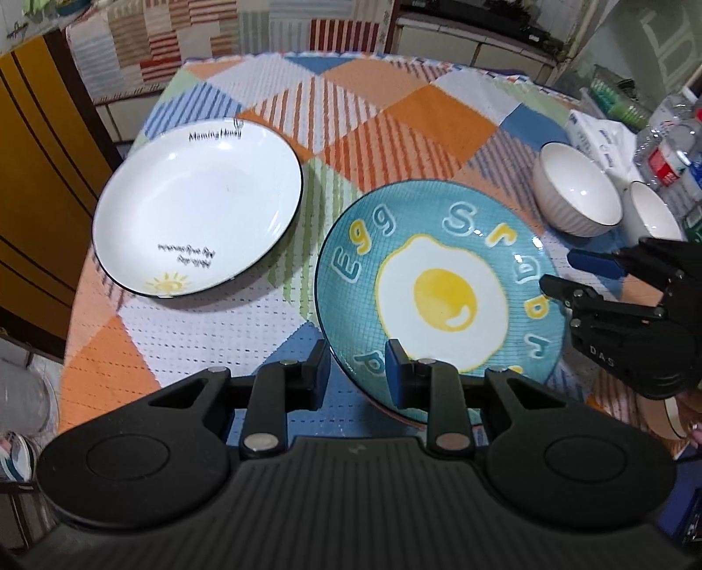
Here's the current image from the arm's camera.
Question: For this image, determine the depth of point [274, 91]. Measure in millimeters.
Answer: around 387 mm

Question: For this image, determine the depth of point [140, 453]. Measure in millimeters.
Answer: around 47 mm

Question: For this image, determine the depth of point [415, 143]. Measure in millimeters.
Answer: around 359 mm

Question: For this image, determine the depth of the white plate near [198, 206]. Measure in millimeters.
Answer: around 282 mm

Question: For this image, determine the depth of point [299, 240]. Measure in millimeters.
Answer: around 283 mm

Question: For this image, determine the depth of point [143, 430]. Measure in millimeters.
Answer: around 54 mm

